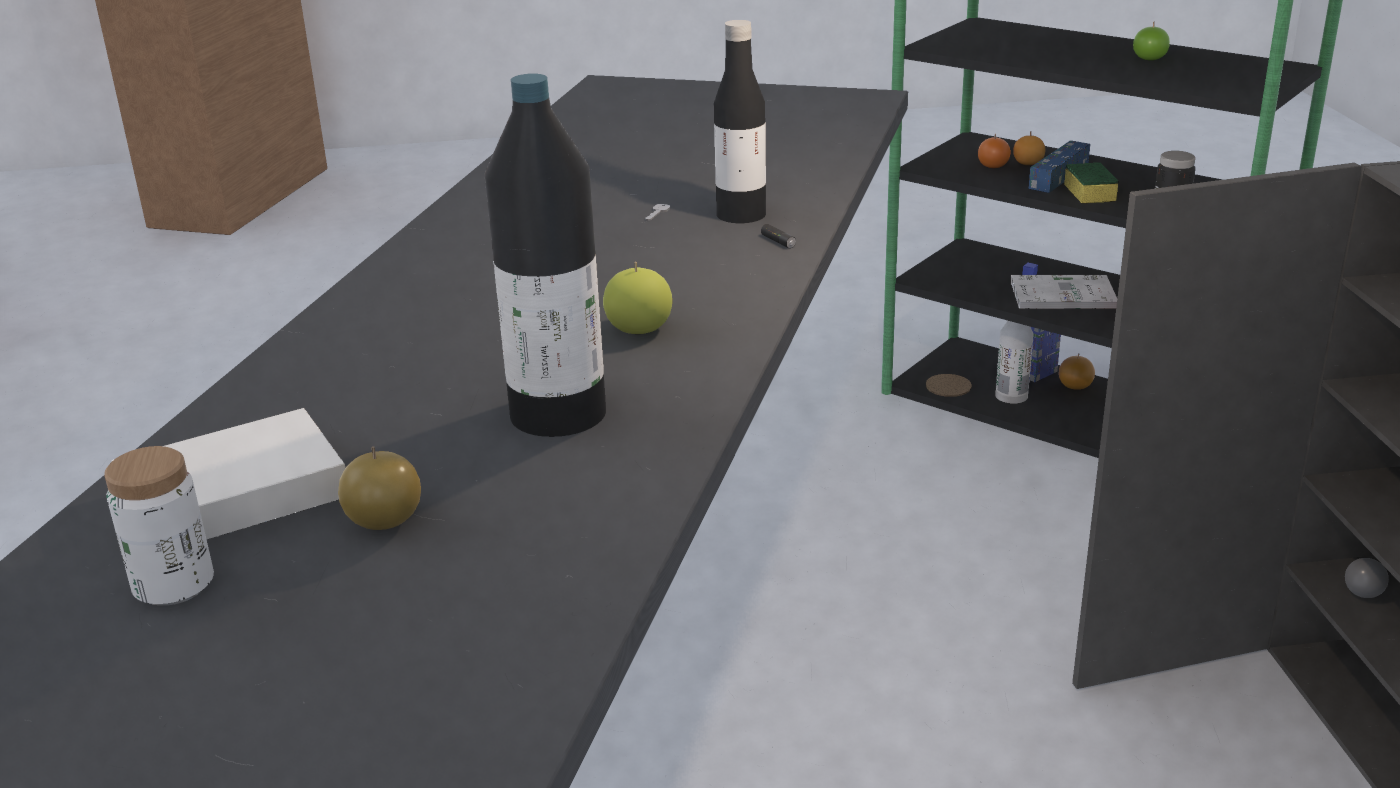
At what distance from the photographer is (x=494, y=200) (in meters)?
1.193

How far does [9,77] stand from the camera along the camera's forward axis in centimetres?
426.9

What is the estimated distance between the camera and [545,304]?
4.006ft

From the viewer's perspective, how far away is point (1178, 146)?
14.020ft

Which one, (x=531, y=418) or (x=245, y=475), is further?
(x=531, y=418)

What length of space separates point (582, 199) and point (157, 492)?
0.408 m

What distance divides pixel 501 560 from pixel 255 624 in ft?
0.611

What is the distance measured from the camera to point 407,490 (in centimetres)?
113.5

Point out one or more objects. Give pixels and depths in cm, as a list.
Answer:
- bottle (545, 269): 120.6 cm
- jar (158, 525): 103.8 cm

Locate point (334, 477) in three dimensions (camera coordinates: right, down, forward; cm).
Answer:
(-30.1, 6.9, 118.8)

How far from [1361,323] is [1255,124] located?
271.0 cm

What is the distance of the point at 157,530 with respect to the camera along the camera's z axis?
1040 mm

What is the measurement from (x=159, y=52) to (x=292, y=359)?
8.418ft

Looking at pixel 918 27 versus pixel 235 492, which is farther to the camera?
pixel 918 27

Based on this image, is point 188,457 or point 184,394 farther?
point 184,394

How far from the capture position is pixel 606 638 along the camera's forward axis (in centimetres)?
102.6

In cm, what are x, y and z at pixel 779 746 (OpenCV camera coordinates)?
(11.3, 50.3, 205.8)

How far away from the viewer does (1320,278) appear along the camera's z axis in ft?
6.267
